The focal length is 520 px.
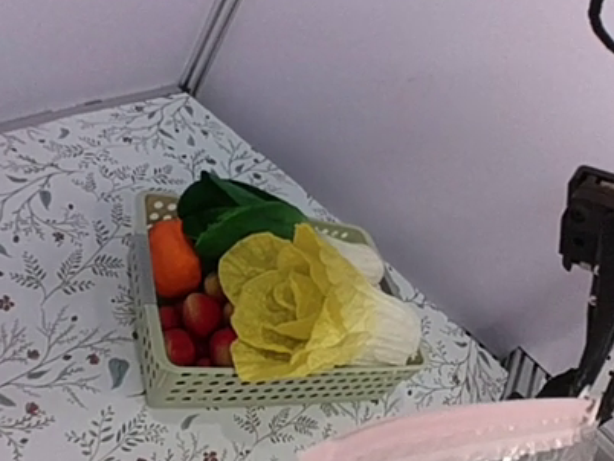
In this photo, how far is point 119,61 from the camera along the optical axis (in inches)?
29.03

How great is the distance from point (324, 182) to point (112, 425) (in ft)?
1.824

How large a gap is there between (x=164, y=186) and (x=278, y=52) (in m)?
0.323

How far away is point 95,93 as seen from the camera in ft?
2.422

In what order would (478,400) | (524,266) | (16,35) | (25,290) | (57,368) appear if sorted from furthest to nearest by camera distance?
1. (524,266)
2. (478,400)
3. (16,35)
4. (25,290)
5. (57,368)

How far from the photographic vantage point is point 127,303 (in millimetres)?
500

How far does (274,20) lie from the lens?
812mm

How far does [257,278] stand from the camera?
18.36 inches

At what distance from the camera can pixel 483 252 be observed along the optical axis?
0.759 m

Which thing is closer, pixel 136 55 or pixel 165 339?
pixel 165 339

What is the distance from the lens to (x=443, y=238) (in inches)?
30.85

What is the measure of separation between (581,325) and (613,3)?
471 mm

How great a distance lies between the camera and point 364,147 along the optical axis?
2.642 feet

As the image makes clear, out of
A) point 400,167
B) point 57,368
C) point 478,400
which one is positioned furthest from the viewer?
point 400,167

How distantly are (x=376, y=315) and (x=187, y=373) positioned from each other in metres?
0.171

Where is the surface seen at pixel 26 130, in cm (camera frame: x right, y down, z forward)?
(-36.4, -13.4, 60.5)

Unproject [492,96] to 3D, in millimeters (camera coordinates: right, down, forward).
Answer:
(258, -189, 683)

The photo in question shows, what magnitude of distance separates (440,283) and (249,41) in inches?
20.14

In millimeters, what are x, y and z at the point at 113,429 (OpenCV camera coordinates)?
(-164, 166, 396)

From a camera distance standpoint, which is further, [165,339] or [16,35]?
[16,35]

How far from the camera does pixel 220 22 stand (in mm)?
840

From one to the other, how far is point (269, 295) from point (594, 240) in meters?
0.293

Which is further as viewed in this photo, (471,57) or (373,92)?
(373,92)
